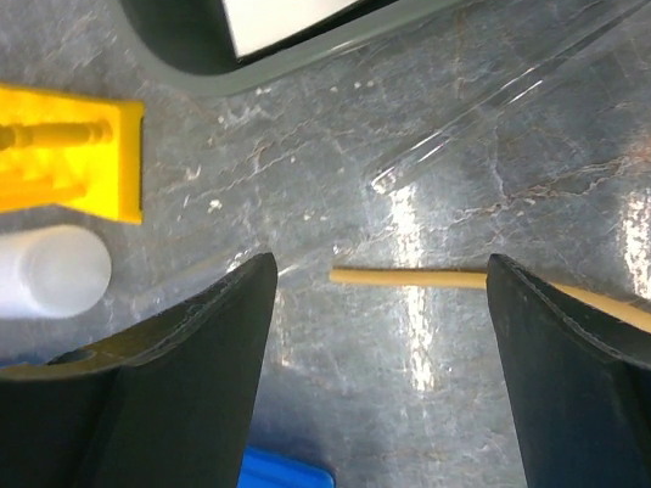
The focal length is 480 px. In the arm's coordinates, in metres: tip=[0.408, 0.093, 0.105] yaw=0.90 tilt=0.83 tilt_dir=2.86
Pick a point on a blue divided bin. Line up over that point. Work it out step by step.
Blue divided bin: at (271, 466)
Spot straight below the gripper: (454, 219)
Offset right in the image: about -0.108 m
Offset up in the image: about -0.156 m
Image right, in the arm's axes = (cos(yaw), sin(yaw)) = (cos(0.90), sin(0.90)) = (0.622, 0.783)
Image up, in the arm's axes = (-sin(yaw), cos(yaw)) = (-0.783, 0.622)
Move = offset right * image right + offset up * image up = -0.108 * (0.622, 0.783) + (-0.156) * (-0.783, 0.622) = (0.055, -0.182) m
New position = tip + move = (0.408, 0.093) + (0.055, -0.182) = (0.463, -0.089) m
Distance to move = sqrt(0.055^2 + (-0.182)^2) = 0.190 m
Lined up already (within 0.02 m)? 0.190 >= 0.02, so no
